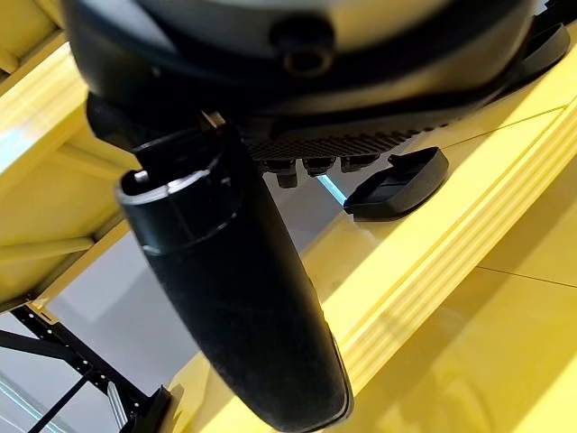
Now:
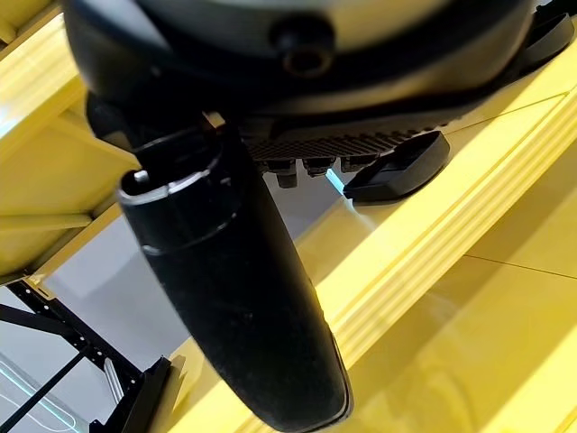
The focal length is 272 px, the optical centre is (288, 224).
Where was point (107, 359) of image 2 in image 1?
[110, 382]
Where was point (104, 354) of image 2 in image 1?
[107, 377]
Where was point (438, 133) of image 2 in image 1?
[436, 149]
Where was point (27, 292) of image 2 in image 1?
[30, 317]
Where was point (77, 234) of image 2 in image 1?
[80, 256]
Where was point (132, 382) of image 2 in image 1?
[136, 405]
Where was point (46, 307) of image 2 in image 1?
[49, 331]
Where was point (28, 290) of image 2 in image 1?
[31, 315]
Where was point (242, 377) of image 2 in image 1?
on the gripper
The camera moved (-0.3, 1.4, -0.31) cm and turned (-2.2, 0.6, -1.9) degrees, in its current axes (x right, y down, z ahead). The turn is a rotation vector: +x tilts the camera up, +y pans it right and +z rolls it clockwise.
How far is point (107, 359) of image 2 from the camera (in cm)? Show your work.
Match in image 1: (110, 382)
Lens distortion: small
Without the rotation = (110, 382) rotated by (2.2, -0.6, 1.9) degrees = (105, 363)
Parallax in y = 363 - 359 = 4 px, too small to triangulate
Estimated depth: about 68.6 cm
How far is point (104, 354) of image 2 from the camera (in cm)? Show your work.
Match in image 1: (107, 377)
Lens distortion: small
Without the rotation = (107, 377) rotated by (2.2, -0.6, 1.9) degrees = (102, 359)
Parallax in y = 359 - 354 = 5 px, too small to triangulate
Estimated depth: about 68.7 cm
